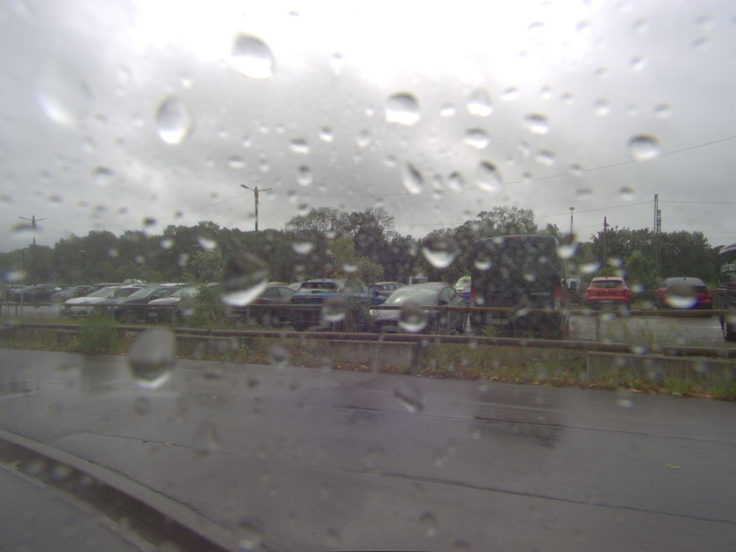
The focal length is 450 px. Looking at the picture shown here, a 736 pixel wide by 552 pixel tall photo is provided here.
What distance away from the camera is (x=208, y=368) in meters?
7.71

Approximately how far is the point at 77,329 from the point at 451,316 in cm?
948

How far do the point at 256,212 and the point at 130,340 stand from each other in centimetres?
2302

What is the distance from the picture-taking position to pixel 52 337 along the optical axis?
37.3 feet

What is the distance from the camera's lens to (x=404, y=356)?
729cm

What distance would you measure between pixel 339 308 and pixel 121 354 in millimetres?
4826

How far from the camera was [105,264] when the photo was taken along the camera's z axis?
42.0 m

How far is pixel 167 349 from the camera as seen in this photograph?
32.1 ft

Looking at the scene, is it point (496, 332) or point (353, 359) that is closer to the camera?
point (496, 332)

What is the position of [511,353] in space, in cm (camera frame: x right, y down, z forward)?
(229, 119, 716)

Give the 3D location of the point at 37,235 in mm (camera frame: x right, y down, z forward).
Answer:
(-34679, -4103, 48089)

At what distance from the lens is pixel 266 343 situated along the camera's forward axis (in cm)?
883

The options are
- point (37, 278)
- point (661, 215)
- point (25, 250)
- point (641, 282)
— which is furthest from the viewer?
point (661, 215)

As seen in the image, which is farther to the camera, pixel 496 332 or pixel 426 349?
pixel 426 349

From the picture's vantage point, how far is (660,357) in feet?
19.1

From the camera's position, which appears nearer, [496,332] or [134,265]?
[496,332]

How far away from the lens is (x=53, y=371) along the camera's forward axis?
25.7 ft

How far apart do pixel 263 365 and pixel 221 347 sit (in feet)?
5.43

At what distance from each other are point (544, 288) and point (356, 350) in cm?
451

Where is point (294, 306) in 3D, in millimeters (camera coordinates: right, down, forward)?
(-1940, 777, 11959)

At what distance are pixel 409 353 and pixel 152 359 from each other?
16.9ft

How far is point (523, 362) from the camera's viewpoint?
276 inches

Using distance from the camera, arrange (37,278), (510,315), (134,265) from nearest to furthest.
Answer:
1. (510,315)
2. (134,265)
3. (37,278)
